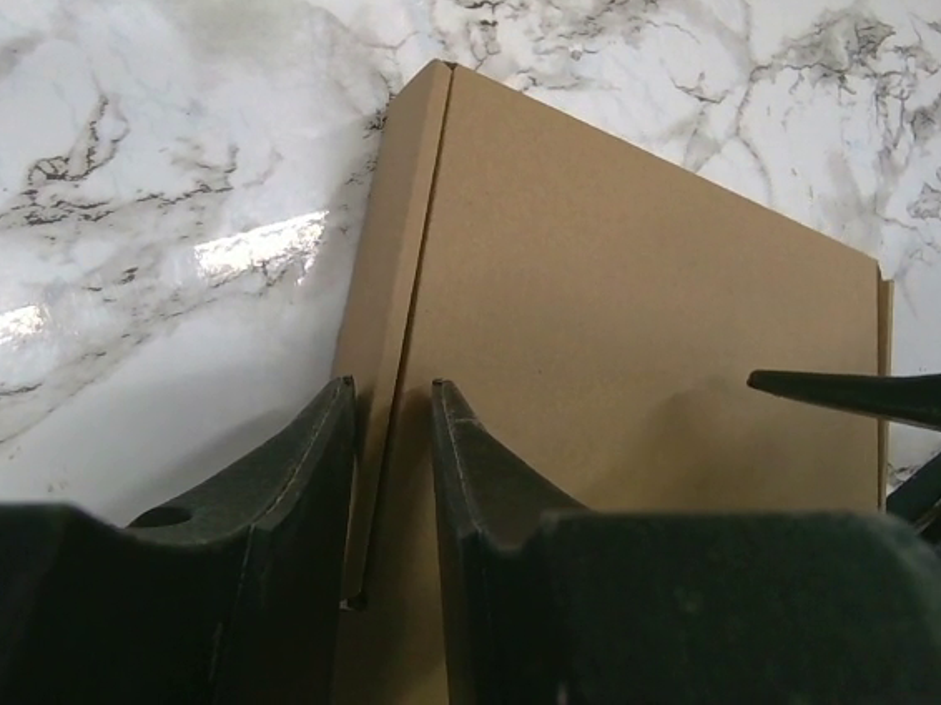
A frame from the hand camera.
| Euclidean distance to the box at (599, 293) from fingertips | 6.7 cm. |
